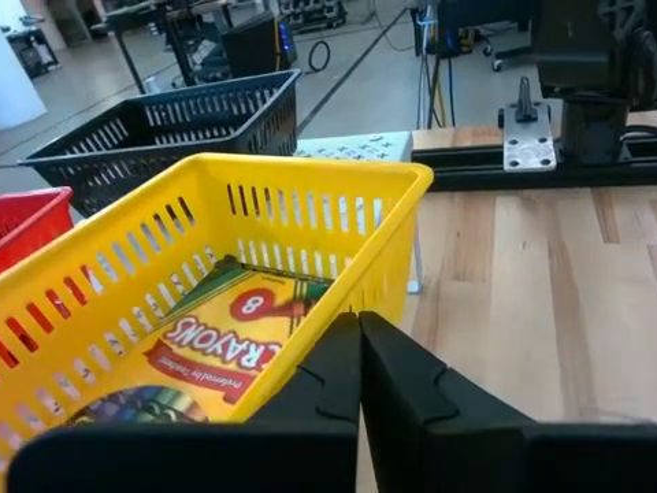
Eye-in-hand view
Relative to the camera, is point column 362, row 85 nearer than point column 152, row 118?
no
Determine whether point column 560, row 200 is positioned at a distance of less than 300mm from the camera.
no
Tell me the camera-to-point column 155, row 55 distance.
4671mm
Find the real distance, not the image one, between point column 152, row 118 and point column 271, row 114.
130mm
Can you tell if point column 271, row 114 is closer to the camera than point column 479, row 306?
yes
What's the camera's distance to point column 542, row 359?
299mm
